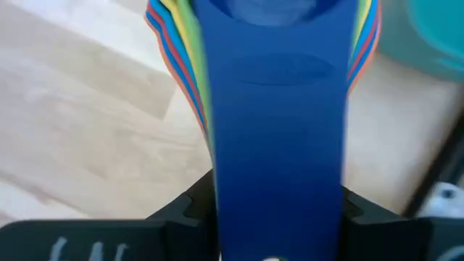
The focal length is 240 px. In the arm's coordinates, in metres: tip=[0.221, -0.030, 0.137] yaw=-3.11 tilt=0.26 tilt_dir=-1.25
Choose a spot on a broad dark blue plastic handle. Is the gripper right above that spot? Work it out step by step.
Broad dark blue plastic handle: at (275, 115)
Spot straight below the gripper: (255, 172)
Offset right in the picture ≈ 0.004 m
Offset up in the picture ≈ 0.029 m
Picture right, in the arm's axes = (cos(yaw), sin(yaw)) = (cos(-3.11), sin(-3.11)) = (-1.000, -0.032)
Picture up, in the arm's axes = (-sin(yaw), cos(yaw)) = (0.032, -1.000)
Move = offset right × picture right + offset up × picture up = 0.004 × (-1.000, -0.032) + 0.029 × (0.032, -1.000) = (-0.003, -0.029) m
New position = tip + move = (0.221, -0.030) + (-0.003, -0.029) = (0.218, -0.059) m
Distance to move = √((-0.003)² + (-0.029)²) = 0.029 m
Lined up (within 0.02 m)? 0.029 ≥ 0.02, so no
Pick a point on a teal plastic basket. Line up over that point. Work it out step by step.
Teal plastic basket: at (428, 36)
Spot straight below the gripper: (255, 172)
Offset right in the picture ≈ 0.124 m
Offset up in the picture ≈ 0.081 m
Picture right, in the arm's axes = (cos(yaw), sin(yaw)) = (cos(-3.11), sin(-3.11)) = (-1.000, -0.032)
Picture up, in the arm's axes = (-sin(yaw), cos(yaw)) = (0.032, -1.000)
Move = offset right × picture right + offset up × picture up = 0.124 × (-1.000, -0.032) + 0.081 × (0.032, -1.000) = (-0.121, -0.085) m
New position = tip + move = (0.221, -0.030) + (-0.121, -0.085) = (0.100, -0.115) m
Distance to move = √((-0.121)² + (-0.085)²) = 0.148 m
Lined up before the move (within 0.02 m)? 0.148 ≥ 0.02, so no
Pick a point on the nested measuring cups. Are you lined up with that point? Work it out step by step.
Nested measuring cups: at (275, 94)
Spot straight below the gripper: (255, 172)
Offset right in the picture ≈ 0.004 m
Offset up in the picture ≈ 0.034 m
Picture right, in the arm's axes = (cos(yaw), sin(yaw)) = (cos(-3.11), sin(-3.11)) = (-1.000, -0.032)
Picture up, in the arm's axes = (-sin(yaw), cos(yaw)) = (0.032, -1.000)
Move = offset right × picture right + offset up × picture up = 0.004 × (-1.000, -0.032) + 0.034 × (0.032, -1.000) = (-0.003, -0.034) m
New position = tip + move = (0.221, -0.030) + (-0.003, -0.034) = (0.218, -0.064) m
Distance to move = √((-0.003)² + (-0.034)²) = 0.034 m
Lined up (within 0.02 m)? 0.034 ≥ 0.02, so no
